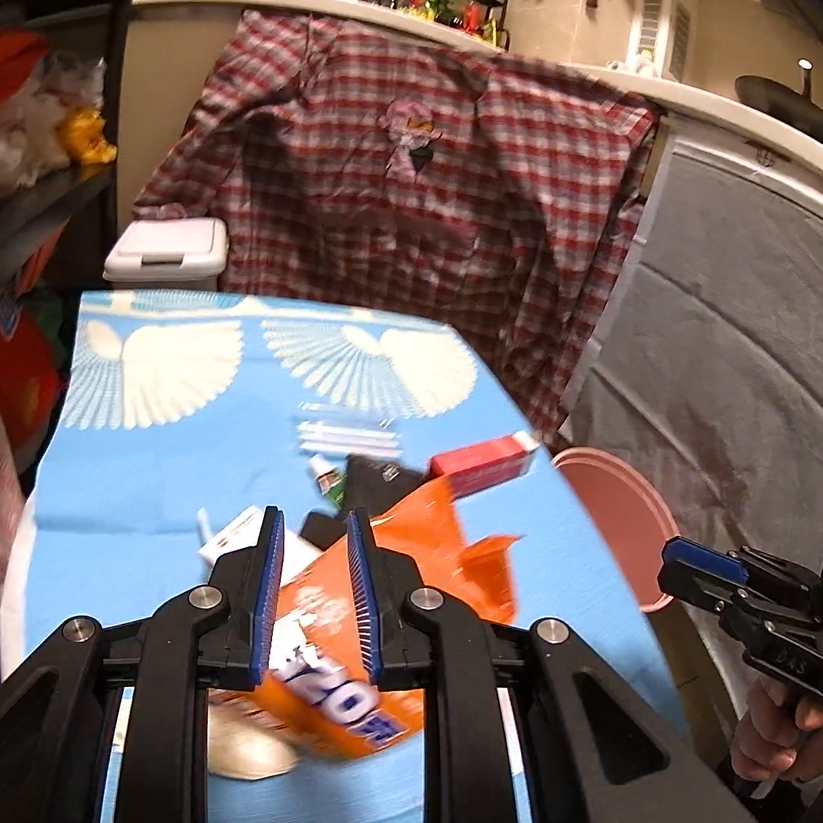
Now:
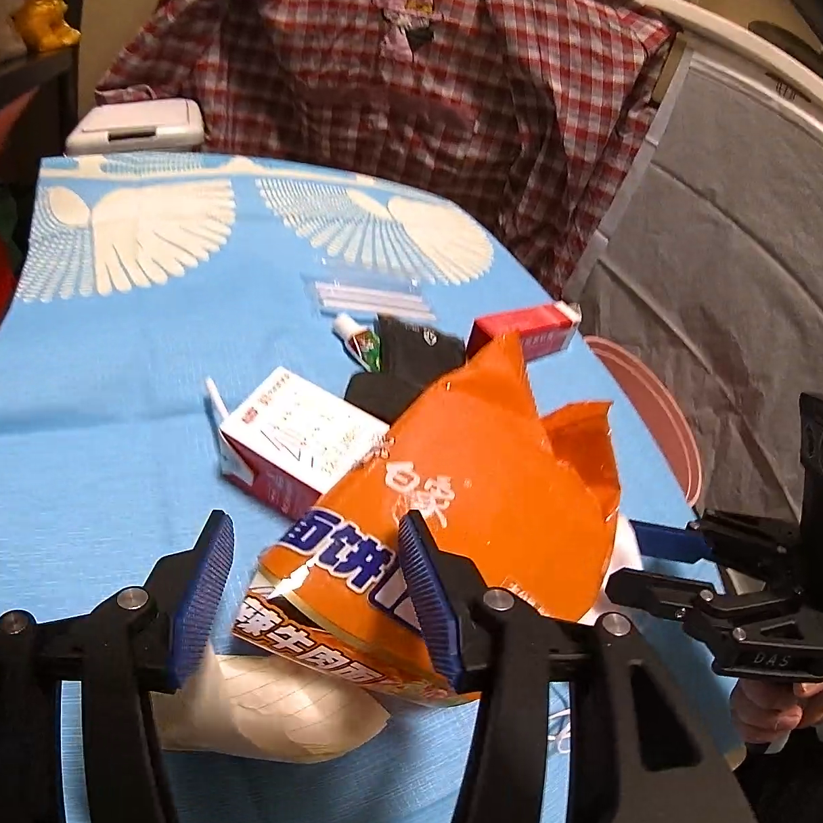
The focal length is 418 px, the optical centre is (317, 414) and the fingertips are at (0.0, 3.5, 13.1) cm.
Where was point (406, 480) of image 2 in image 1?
[310, 600]
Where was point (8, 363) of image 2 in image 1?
[53, 477]
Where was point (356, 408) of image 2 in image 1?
[305, 541]
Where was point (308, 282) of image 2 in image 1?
[295, 423]
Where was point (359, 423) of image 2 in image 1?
[299, 555]
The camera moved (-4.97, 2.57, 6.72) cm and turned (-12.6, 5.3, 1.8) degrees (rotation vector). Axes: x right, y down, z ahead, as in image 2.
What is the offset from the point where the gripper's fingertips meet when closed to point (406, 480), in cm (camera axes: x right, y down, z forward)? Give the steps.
Match in image 1: (310, 600)
Lens distortion: small
Without the rotation = (310, 600) rotated by (12.6, -5.3, -1.8) degrees = (277, 499)
Parallax in x = 277 - 406 = -129 px
Pixels from centre = 277 - 317 = -40 px
Depth = (focal length * move right - pixels from centre * move ahead) / parallax = (418 * (-4.97) - (-40) * 6.72) / (-129) = (-2077.46 - (-268.8)) / (-129) = -1808.66 / (-129) = 14.0 cm
Right of the camera = (x - centre x) * depth / focal length = (406 - 317) * 14.0 / 418 = 3.0 cm
Down from the camera = (y - centre y) * depth / focal length = (480 - 414) * 14.0 / 418 = 2.2 cm
Offset = (right, down, depth) - fingertips = (3.0, 2.2, 14.0) - (0.0, 3.5, 13.1) = (3.0, -1.3, 0.9) cm
Between the fingers? maybe
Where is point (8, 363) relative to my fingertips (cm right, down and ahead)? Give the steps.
Match in image 1: (53, 477)
Lens distortion: too large to triangulate
Estimated depth ≈ 18.1 cm
Right of the camera ≈ -16.9 cm
Down from the camera ≈ -2.8 cm
Offset = (right, down, depth) - fingertips = (-16.9, -2.8, 18.1) - (0.0, 3.5, 13.1) = (-16.9, -6.3, 5.0) cm
Between the fingers? no
